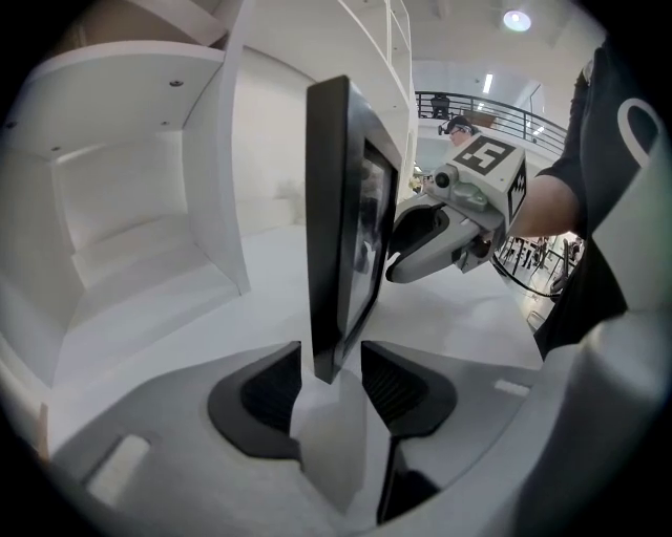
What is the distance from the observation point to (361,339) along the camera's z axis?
144 mm

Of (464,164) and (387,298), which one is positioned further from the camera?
(387,298)

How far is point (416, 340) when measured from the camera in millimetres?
144

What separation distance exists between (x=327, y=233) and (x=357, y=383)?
0.122 metres

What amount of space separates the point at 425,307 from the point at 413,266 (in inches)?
3.51

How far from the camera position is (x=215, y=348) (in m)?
0.112

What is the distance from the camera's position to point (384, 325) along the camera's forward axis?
0.160m

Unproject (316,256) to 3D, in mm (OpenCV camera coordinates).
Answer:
(-8, -4, 65)

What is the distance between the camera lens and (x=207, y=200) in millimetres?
147

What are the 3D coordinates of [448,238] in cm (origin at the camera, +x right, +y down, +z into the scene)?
(10.6, -2.6, 13.0)

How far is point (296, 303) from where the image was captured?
0.179 meters

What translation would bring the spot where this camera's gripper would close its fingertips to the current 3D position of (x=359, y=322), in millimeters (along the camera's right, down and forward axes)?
(13, -3, 27)

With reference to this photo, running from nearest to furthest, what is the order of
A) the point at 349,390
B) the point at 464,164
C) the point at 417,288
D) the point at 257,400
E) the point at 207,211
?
the point at 257,400 < the point at 349,390 < the point at 464,164 < the point at 207,211 < the point at 417,288

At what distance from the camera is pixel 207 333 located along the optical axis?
4.85 inches

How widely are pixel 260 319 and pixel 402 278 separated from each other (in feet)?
0.489

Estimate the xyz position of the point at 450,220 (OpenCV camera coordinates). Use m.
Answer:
(0.118, -0.047, 0.139)

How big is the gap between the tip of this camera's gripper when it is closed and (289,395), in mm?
55

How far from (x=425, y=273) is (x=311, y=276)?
0.122m

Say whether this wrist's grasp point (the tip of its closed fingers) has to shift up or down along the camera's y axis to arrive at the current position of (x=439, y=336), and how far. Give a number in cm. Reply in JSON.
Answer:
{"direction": "down", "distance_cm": 2.4}

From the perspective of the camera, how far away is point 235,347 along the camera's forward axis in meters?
0.118

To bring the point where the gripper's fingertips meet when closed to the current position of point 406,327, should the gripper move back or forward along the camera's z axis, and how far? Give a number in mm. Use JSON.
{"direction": "forward", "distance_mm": 48}

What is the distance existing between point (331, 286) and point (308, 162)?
0.050m

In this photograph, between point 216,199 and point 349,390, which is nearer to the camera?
point 349,390

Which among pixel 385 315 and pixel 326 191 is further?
pixel 385 315

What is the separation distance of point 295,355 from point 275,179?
19.23 inches

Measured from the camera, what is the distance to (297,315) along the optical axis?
0.536 ft

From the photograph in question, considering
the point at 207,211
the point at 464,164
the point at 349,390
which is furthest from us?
the point at 207,211
